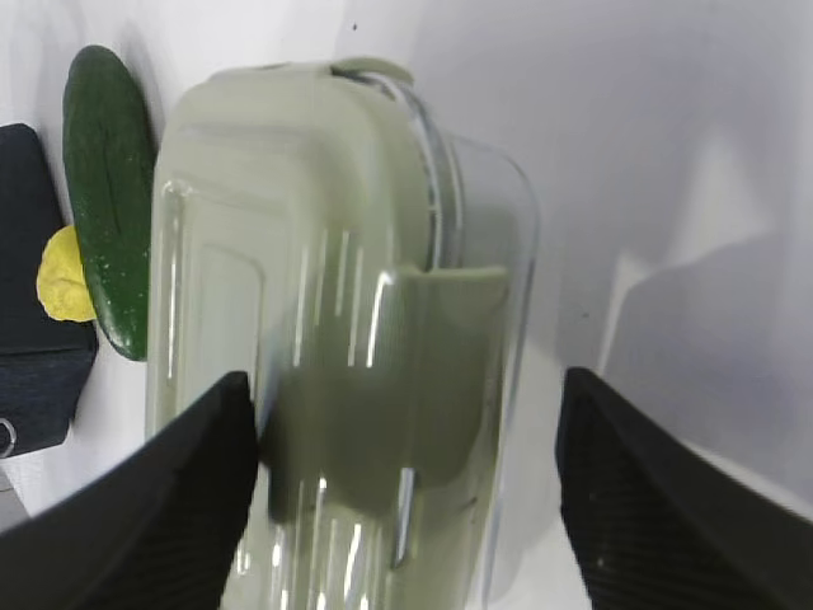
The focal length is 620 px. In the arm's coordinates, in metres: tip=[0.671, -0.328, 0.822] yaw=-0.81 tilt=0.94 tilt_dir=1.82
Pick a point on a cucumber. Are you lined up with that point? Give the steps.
Cucumber: pixel (108, 146)
Going straight down, the gripper lands at: (403, 412)
Gap right in the image ≈ -0.228 m
Gap up in the image ≈ 0.086 m
Image right, in the arm's axes = (cos(yaw), sin(yaw)) = (cos(-0.81), sin(-0.81)) = (0.689, -0.724)
Image up, in the arm's axes = (-sin(yaw), cos(yaw)) = (0.724, 0.689)
Move = gap right × image right + gap up × image up = -0.228 × (0.689, -0.724) + 0.086 × (0.724, 0.689) = (-0.095, 0.224) m
Target = tip + move = (0.671, -0.328) + (-0.095, 0.224) = (0.576, -0.104) m
Length of the move = √((-0.095)² + 0.224²) = 0.243 m
Lined up (within 0.02 m)? 0.243 ≥ 0.02, so no
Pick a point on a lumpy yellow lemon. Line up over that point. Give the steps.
Lumpy yellow lemon: pixel (64, 292)
Going straight down, the gripper lands at: (403, 412)
Gap right in the image ≈ -0.278 m
Gap up in the image ≈ 0.016 m
Image right, in the arm's axes = (cos(yaw), sin(yaw)) = (cos(-0.81), sin(-0.81)) = (0.689, -0.724)
Image up, in the arm's axes = (-sin(yaw), cos(yaw)) = (0.724, 0.689)
Move = gap right × image right + gap up × image up = -0.278 × (0.689, -0.724) + 0.016 × (0.724, 0.689) = (-0.180, 0.212) m
Target = tip + move = (0.671, -0.328) + (-0.180, 0.212) = (0.491, -0.116) m
Length of the move = √((-0.180)² + 0.212²) = 0.278 m
Lined up already (within 0.02 m)? 0.278 ≥ 0.02, so no
